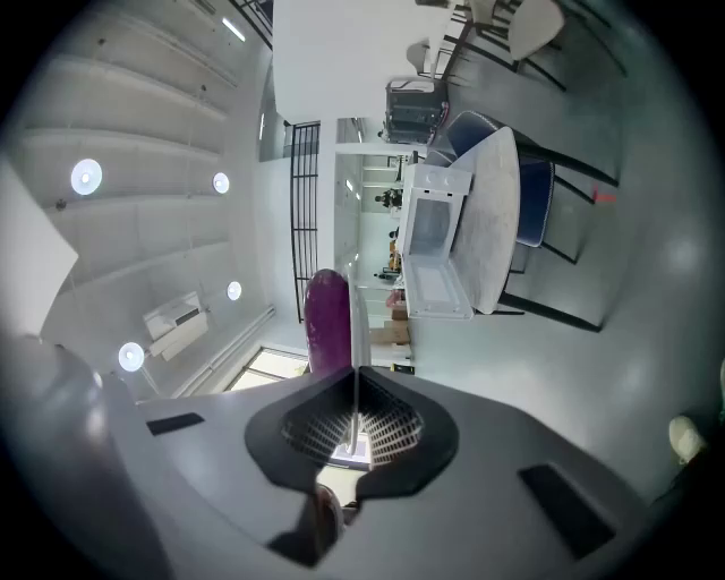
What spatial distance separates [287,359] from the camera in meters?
4.62

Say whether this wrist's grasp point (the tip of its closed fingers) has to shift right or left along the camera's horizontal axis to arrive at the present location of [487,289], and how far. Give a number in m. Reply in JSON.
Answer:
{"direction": "right", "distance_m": 0.434}

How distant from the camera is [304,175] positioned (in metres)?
3.92

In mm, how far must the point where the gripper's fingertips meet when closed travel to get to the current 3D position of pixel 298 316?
5883

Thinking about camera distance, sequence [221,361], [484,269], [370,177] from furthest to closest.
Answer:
[370,177] > [221,361] > [484,269]

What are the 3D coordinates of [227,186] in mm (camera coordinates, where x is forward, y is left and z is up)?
(3153, 3273, 2452)

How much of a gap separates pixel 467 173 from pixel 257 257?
18.886 ft

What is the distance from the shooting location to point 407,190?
750 mm

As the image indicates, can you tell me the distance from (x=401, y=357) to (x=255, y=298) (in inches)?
202.49

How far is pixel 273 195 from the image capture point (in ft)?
13.63

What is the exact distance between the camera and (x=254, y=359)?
4.39 meters

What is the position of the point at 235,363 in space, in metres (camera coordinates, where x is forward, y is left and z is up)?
(3.782, 3.431, -2.042)

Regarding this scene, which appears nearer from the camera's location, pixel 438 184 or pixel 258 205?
pixel 438 184

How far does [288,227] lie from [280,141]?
2.60m

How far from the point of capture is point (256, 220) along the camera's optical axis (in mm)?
4456

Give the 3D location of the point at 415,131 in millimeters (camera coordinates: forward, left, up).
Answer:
(2638, -1051, 3099)

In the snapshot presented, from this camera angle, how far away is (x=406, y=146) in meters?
3.37

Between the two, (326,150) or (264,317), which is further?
(264,317)

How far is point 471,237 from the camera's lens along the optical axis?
2.040 ft

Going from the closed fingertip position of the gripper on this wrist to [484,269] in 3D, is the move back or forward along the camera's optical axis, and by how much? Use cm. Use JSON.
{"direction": "forward", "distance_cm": 43.1}

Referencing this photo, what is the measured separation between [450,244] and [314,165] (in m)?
4.55

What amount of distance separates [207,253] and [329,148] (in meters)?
4.15

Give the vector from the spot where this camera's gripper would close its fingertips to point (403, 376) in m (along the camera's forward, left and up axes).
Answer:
(-0.017, -0.030, 0.002)

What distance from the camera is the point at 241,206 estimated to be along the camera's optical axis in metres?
4.14

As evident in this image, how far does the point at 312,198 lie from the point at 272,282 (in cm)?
288.7

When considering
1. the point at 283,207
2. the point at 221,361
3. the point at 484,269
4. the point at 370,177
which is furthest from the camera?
the point at 370,177
